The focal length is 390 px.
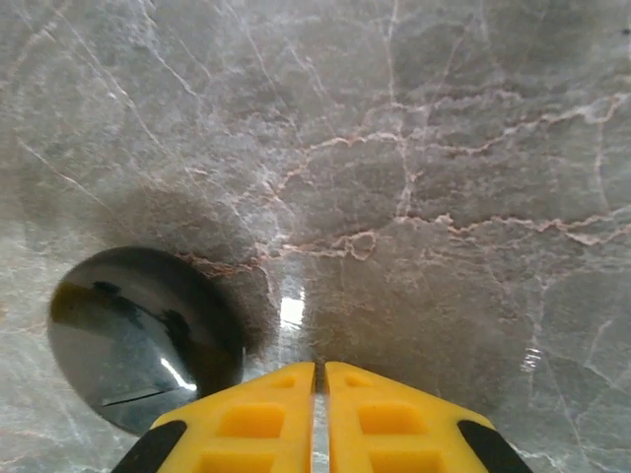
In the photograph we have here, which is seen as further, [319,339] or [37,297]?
[37,297]

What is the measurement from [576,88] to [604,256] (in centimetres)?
2.8

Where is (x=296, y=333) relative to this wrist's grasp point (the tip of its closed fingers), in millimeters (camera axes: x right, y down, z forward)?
(-6, -12, -3)

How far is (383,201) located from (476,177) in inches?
0.65

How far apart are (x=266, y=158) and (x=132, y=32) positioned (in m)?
0.037

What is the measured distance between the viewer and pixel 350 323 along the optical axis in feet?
0.277

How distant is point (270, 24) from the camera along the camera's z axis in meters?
0.066

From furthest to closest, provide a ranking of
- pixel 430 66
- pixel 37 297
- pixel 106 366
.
pixel 37 297
pixel 106 366
pixel 430 66

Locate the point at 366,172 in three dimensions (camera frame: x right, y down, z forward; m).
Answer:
(0.009, -0.011, 0.071)

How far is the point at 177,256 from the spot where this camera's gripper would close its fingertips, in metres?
0.046

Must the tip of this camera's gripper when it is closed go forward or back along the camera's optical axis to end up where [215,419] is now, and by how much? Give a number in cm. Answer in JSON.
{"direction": "back", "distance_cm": 2.9}

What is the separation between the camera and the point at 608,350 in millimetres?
68

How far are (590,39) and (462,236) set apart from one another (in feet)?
0.111

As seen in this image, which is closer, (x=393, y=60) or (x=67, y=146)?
(x=393, y=60)

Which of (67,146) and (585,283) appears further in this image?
(67,146)

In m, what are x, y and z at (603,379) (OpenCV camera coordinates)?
(0.052, 0.027, 0.070)

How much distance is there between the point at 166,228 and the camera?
9.2cm

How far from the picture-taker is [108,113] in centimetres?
8.5

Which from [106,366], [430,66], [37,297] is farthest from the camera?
[37,297]

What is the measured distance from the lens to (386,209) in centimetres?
7.2

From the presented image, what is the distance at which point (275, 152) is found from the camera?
0.075m

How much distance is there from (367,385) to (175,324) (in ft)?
0.133

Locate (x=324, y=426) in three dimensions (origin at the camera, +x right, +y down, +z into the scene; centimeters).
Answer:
(0.1, 5.0, 9.9)

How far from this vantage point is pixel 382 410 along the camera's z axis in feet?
0.230

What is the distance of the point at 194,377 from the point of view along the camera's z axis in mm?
80

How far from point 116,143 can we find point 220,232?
3.1 cm

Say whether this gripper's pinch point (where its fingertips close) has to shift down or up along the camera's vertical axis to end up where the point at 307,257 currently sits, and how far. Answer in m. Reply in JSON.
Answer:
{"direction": "up", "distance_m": 0.030}
